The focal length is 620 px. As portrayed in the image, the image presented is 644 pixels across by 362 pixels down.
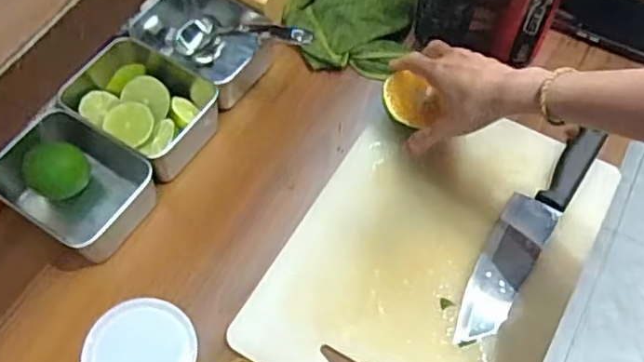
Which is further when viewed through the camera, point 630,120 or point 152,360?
point 152,360

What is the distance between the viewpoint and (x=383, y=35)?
2.309ft

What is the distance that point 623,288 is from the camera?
1422mm

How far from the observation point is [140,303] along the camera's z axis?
0.55 meters

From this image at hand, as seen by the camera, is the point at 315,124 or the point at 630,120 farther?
the point at 315,124

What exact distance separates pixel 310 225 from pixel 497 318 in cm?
19.4

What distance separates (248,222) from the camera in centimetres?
61.1

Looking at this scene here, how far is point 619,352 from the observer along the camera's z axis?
1347 millimetres

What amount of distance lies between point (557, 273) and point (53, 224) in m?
0.49

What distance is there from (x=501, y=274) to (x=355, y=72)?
27.7cm

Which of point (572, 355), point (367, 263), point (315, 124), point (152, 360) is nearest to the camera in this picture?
point (152, 360)

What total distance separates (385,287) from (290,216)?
0.12m

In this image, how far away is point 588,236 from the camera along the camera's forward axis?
58.4cm

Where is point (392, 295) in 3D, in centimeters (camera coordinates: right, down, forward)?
(6.5, 10.6, 56.7)

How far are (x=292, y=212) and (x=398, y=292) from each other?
0.440 feet

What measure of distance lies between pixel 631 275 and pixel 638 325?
0.12 m

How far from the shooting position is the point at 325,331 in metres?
0.55

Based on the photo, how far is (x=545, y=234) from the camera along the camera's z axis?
23.19 inches

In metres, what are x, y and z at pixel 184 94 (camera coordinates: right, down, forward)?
(-0.147, -0.092, 0.663)

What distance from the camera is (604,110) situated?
455mm

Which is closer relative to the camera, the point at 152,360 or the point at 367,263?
the point at 152,360

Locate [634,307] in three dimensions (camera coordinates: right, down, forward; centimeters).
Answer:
(70.8, 28.7, 140.0)

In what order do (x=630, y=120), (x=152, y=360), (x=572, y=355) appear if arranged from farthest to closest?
1. (x=572, y=355)
2. (x=152, y=360)
3. (x=630, y=120)
